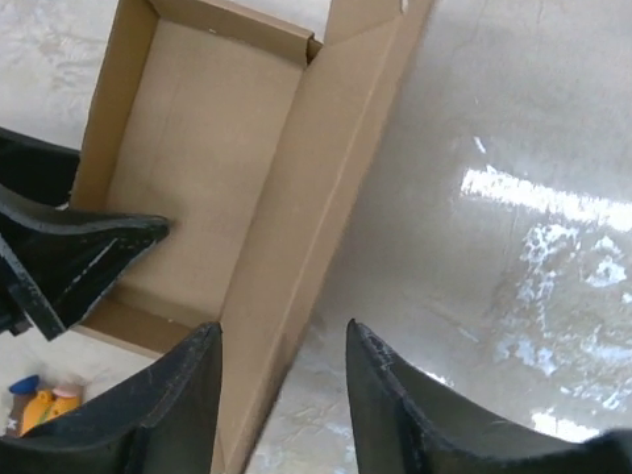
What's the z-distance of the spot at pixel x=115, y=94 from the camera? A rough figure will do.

Roughly 11in.

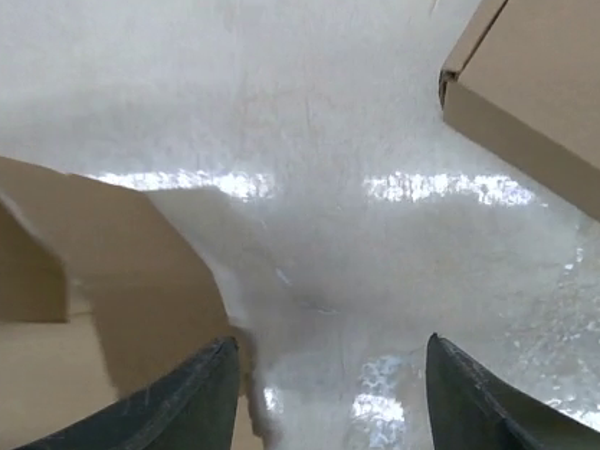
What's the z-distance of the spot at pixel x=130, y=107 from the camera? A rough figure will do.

Roughly 10in.

